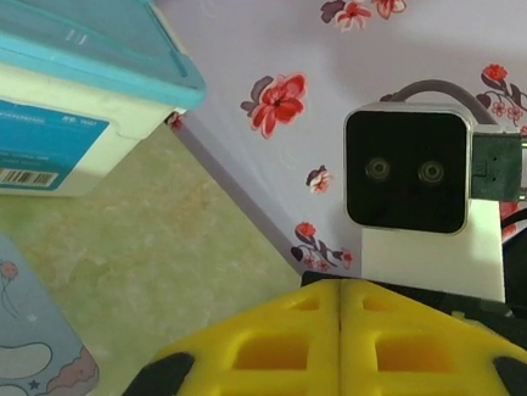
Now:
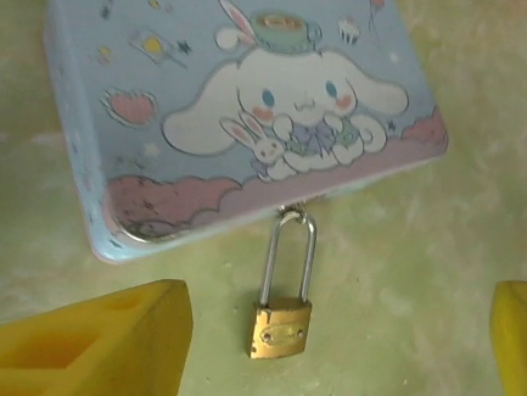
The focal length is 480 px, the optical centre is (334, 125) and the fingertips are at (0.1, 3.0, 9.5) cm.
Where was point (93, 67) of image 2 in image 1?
out of view
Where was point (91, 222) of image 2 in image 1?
out of view
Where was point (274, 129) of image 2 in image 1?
out of view
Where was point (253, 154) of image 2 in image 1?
out of view
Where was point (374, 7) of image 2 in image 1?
[6, 280]
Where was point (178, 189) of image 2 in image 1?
out of view
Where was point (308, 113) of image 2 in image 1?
out of view
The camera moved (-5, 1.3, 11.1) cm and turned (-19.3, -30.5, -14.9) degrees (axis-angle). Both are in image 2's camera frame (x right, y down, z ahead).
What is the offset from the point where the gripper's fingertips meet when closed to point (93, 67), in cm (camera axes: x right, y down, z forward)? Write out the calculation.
Same point in image 1: out of view, so can't triangulate
Depth by eye: about 17.3 cm
Right of the camera = (x - centre x) * depth / focal length = (93 - 334) * 17.3 / 480 = -8.7 cm
Down from the camera = (y - centre y) * depth / focal length = (67 - 125) * 17.3 / 480 = -2.1 cm
Offset = (right, down, depth) - fingertips = (-8.7, -2.1, 17.3) - (0.1, 3.0, 9.5) = (-8.8, -5.1, 7.8) cm
Between the fingers? no
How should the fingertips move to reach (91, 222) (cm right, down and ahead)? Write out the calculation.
Same point in image 1: out of view, so can't triangulate
Depth by eye: about 20.6 cm
Right of the camera = (x - centre x) * depth / focal length = (91 - 334) * 20.6 / 480 = -10.4 cm
Down from the camera = (y - centre y) * depth / focal length = (222 - 125) * 20.6 / 480 = 4.2 cm
Offset = (right, down, depth) - fingertips = (-10.4, 4.2, 20.6) - (0.1, 3.0, 9.5) = (-10.5, 1.2, 11.1) cm
Between the fingers? no
